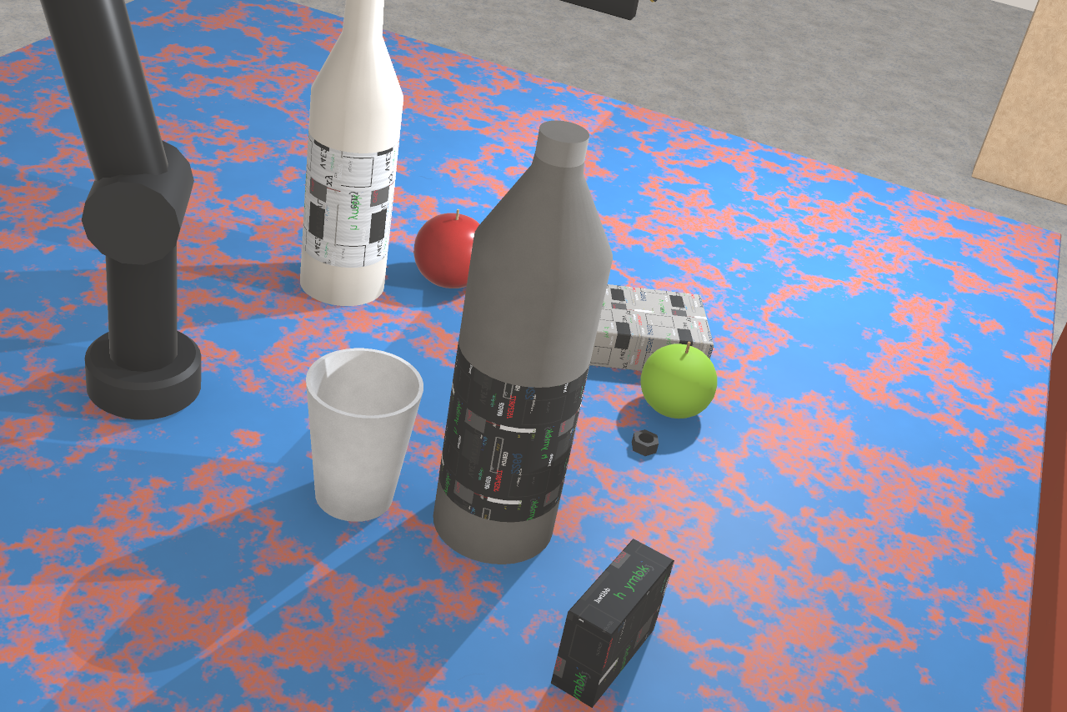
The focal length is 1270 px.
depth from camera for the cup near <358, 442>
approx. 84.9 cm
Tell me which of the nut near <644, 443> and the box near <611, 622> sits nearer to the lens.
the box
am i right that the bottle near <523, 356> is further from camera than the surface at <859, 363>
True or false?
false
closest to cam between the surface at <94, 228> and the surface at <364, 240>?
the surface at <94, 228>
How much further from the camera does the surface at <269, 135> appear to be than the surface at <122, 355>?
approx. 43.2 cm
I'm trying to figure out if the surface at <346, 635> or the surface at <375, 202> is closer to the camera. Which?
the surface at <346, 635>
